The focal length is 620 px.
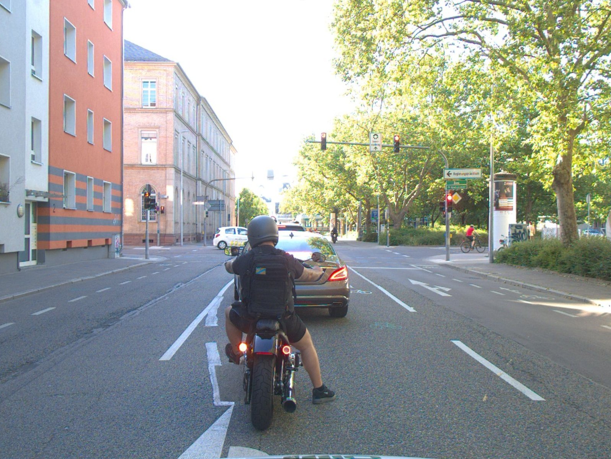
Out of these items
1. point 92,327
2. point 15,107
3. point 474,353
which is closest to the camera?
point 474,353

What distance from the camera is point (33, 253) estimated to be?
21.4m

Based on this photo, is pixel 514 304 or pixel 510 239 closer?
pixel 514 304

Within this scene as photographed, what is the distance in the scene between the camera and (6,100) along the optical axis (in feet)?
61.0

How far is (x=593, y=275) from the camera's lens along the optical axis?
59.7 ft

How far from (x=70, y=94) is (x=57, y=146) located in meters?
2.47

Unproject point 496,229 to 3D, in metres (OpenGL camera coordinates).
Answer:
(10.00, 0.00, -32.40)

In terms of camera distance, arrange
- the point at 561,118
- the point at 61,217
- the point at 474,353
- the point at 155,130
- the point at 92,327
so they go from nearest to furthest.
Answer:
the point at 474,353 < the point at 92,327 < the point at 561,118 < the point at 61,217 < the point at 155,130

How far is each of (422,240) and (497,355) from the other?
151 ft

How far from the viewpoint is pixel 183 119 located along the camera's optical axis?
53.5 metres

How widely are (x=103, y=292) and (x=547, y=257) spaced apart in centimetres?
1470

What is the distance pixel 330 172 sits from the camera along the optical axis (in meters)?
70.8

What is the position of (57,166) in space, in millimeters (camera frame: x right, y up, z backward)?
(-9027, 2182, -22319)

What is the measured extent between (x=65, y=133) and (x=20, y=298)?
421 inches

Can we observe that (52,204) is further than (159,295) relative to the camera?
Yes

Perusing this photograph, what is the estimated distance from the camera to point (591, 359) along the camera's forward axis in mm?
7539

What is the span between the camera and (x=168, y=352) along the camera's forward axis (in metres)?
7.58

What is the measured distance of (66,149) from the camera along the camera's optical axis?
76.2 ft

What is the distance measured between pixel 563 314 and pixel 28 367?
915 centimetres

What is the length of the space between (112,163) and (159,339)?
889 inches

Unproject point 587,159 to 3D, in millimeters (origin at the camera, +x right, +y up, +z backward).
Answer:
(12188, 2866, -26776)

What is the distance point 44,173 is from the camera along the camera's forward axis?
841 inches

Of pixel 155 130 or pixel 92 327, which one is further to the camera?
pixel 155 130
